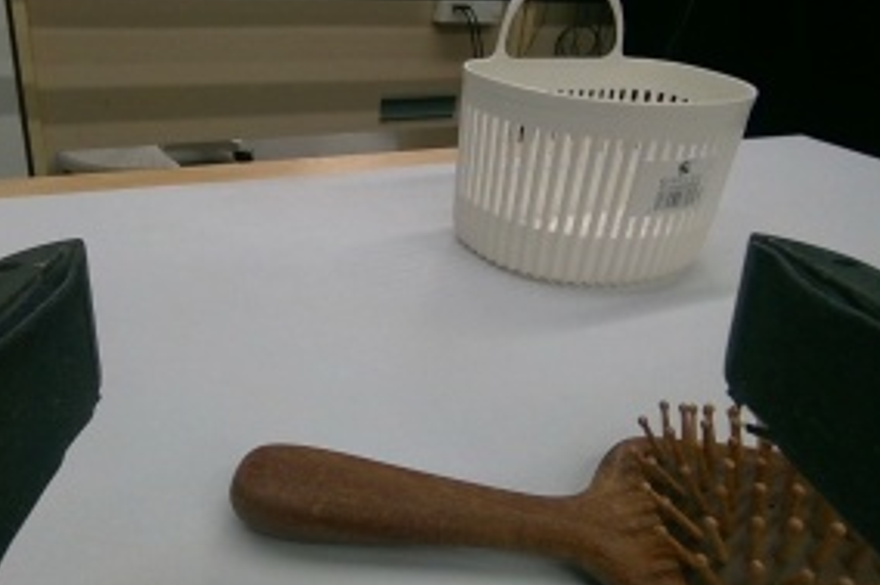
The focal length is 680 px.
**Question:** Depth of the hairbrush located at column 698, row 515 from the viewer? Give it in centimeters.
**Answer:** 18.8 cm.

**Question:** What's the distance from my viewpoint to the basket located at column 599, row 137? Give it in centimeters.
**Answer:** About 31.9 cm from the camera.

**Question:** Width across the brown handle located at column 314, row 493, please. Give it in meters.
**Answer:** It's about 0.020 m across.

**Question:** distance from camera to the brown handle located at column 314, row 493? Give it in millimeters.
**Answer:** That's 196 mm.

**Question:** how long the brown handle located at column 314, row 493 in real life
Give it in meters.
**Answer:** I'd put the brown handle located at column 314, row 493 at 0.098 m.

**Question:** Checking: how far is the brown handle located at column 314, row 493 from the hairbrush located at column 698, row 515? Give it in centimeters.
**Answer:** It comes to 10.9 cm.

